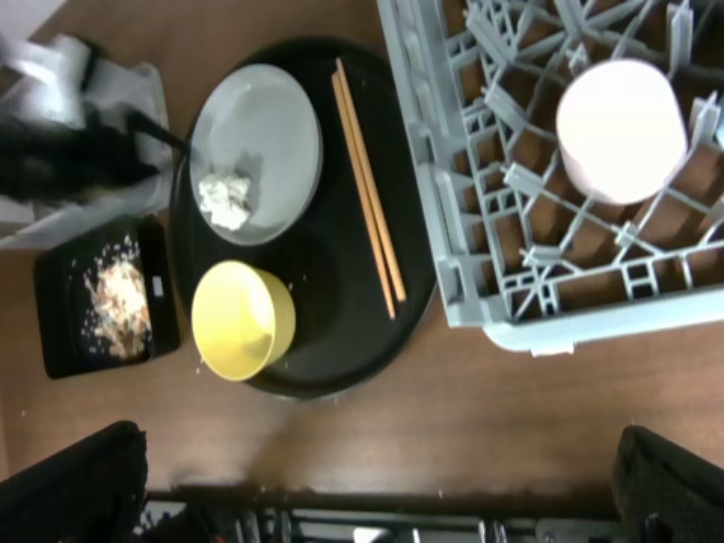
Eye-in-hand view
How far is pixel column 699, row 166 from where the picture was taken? I'd estimate 12.7 in.
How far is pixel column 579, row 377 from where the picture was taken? I'd estimate 14.5 in.
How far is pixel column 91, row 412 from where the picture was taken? I'd estimate 29.1 in.
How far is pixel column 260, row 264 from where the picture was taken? I'd estimate 21.3 in.
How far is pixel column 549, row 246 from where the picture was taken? I'd estimate 14.5 in.
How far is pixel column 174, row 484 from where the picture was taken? I'd estimate 25.0 in.
